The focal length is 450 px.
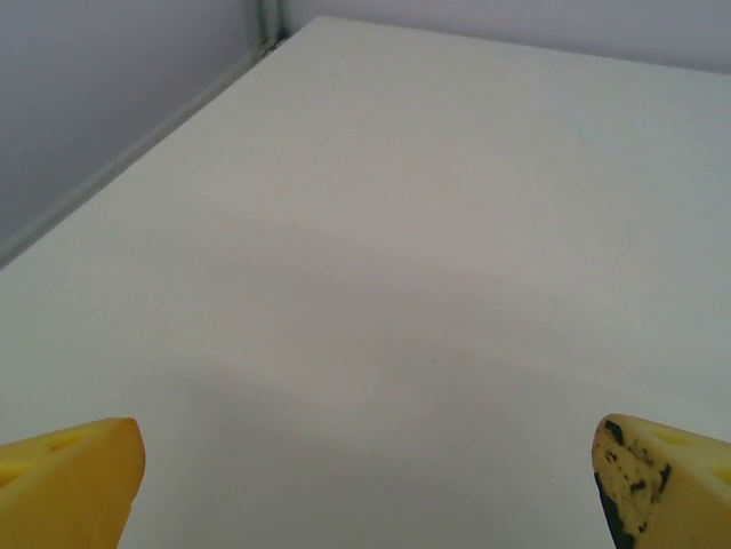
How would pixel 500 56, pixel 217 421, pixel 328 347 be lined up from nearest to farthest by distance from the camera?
pixel 217 421 < pixel 328 347 < pixel 500 56

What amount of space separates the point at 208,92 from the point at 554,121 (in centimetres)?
29.5

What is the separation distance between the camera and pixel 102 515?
80 mm

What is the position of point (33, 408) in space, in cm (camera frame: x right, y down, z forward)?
(-12.3, 5.0, 16.7)

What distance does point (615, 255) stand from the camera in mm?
221

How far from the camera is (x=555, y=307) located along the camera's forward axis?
199 mm

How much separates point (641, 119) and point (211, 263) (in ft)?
0.993

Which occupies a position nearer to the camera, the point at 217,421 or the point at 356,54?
the point at 217,421

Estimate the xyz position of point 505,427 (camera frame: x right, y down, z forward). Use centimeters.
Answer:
(5.2, 5.5, 16.2)

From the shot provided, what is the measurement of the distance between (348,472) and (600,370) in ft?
0.352

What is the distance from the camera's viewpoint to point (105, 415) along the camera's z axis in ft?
0.542

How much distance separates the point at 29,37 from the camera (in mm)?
255

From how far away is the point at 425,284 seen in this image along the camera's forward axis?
20.8 centimetres

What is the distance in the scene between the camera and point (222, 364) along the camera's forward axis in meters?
0.180

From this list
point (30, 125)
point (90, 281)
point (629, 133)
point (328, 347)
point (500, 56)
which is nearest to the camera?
point (328, 347)

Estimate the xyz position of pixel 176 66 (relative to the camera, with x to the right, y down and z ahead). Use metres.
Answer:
(-0.150, -0.168, 0.359)

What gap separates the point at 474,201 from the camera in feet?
0.818

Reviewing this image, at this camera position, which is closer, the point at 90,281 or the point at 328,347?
the point at 328,347

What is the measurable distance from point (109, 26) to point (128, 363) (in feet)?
0.801

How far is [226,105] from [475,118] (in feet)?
0.586

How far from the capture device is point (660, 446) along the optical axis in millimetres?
74

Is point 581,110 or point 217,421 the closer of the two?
point 217,421
